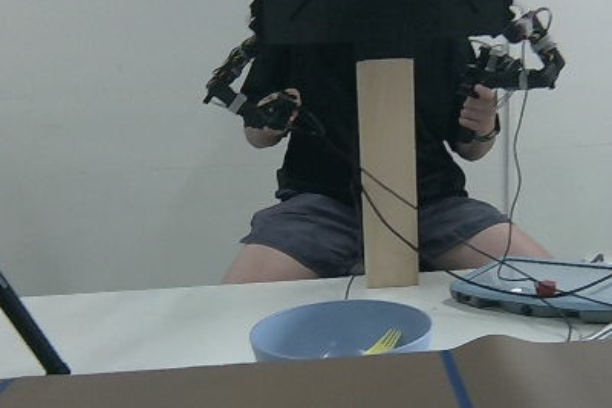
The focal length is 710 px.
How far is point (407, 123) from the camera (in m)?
1.208
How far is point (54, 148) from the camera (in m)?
2.397
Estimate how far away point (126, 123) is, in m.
2.397
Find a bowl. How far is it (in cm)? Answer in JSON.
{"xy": [334, 327], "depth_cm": 83.6}
